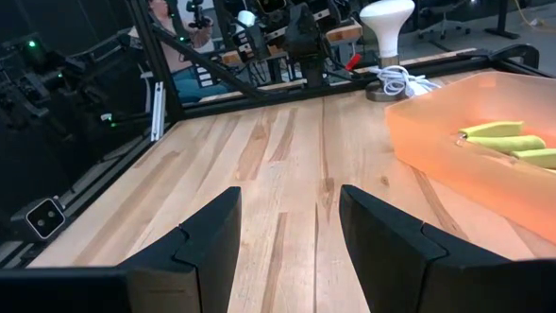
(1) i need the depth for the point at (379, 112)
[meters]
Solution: 0.566
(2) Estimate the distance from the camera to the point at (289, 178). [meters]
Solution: 0.432
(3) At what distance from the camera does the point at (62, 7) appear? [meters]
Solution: 2.605
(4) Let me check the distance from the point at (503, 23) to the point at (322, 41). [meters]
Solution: 4.413
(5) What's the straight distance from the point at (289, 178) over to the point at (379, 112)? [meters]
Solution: 0.244
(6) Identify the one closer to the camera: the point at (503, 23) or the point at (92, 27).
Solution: point at (92, 27)
